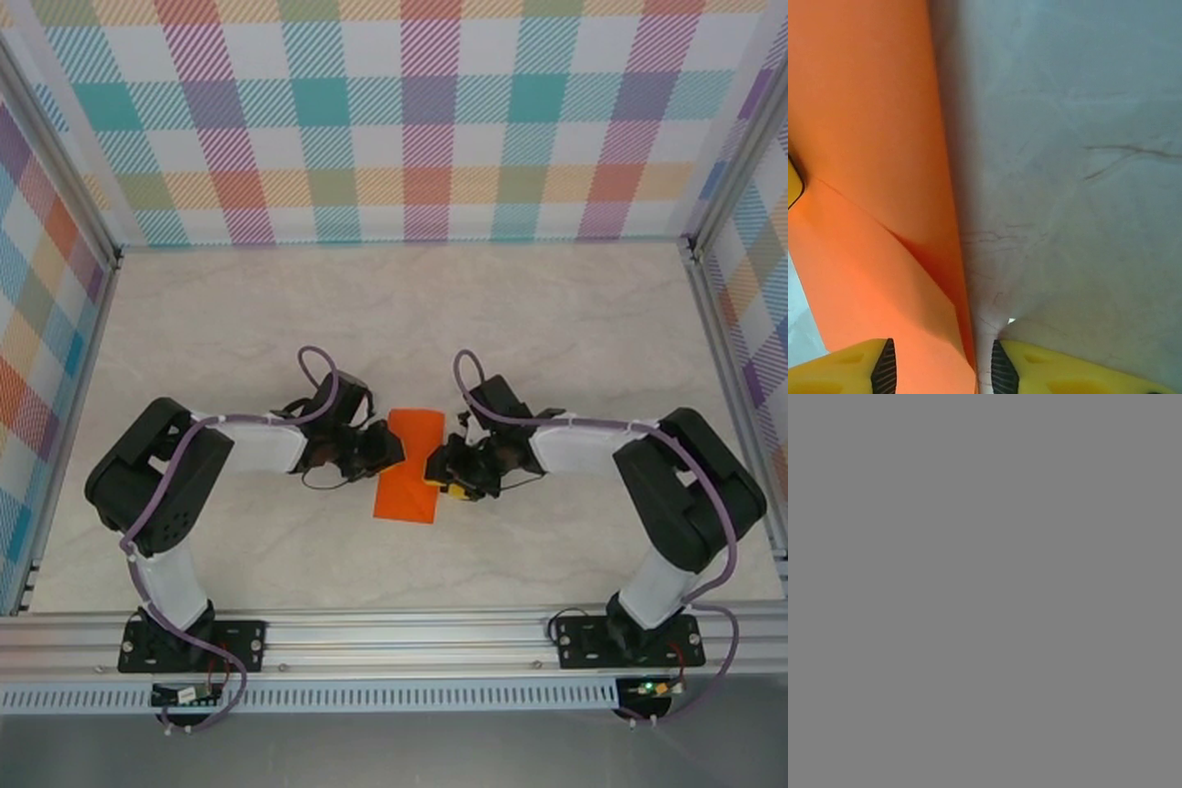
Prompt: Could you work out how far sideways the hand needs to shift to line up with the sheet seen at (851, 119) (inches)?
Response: 0.9 in to the left

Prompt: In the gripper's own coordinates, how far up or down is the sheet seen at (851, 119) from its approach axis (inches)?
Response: 2.2 in up

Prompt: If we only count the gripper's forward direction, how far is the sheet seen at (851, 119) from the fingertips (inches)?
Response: 0.7 in

